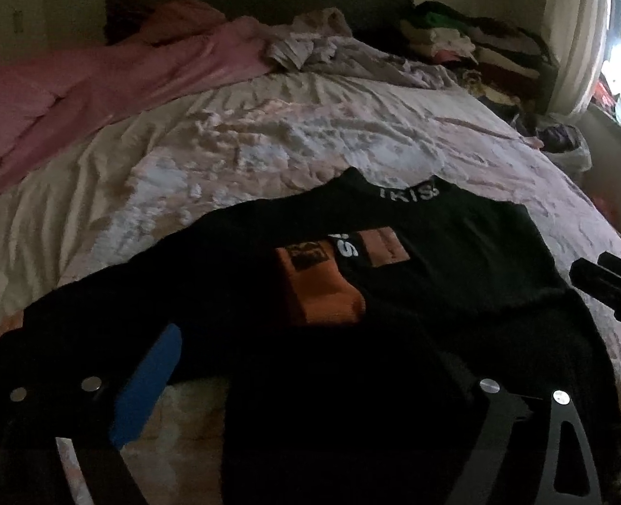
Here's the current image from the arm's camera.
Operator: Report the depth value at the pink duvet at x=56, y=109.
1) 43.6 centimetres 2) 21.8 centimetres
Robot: 1
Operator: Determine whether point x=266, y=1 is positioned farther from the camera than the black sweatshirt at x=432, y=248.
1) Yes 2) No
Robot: 1
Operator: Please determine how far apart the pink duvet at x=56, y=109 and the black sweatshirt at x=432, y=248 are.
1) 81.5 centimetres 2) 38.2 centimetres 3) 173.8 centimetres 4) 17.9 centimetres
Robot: 1
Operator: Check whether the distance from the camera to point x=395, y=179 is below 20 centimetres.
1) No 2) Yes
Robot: 1
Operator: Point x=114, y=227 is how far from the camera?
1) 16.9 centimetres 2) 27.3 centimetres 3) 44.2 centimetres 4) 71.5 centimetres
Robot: 2
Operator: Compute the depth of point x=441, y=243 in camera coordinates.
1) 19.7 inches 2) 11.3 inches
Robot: 2
